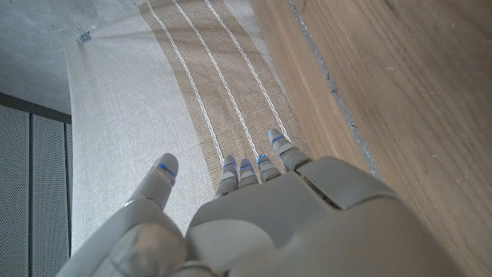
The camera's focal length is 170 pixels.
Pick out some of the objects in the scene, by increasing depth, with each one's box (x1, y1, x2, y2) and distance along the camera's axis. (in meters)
brown burlap strip: [139, 0, 311, 188], 0.607 m
beige cloth: [65, 0, 309, 251], 0.635 m
metal binder clip: [77, 25, 91, 43], 0.823 m
gray perforated panel: [32, 115, 68, 277], 1.017 m

